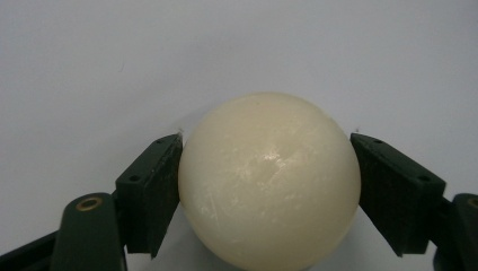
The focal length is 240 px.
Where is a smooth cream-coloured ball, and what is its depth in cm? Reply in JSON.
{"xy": [270, 173], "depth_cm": 7.2}
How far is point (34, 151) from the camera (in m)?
0.12
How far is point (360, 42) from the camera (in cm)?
15.2
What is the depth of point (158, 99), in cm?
13.3
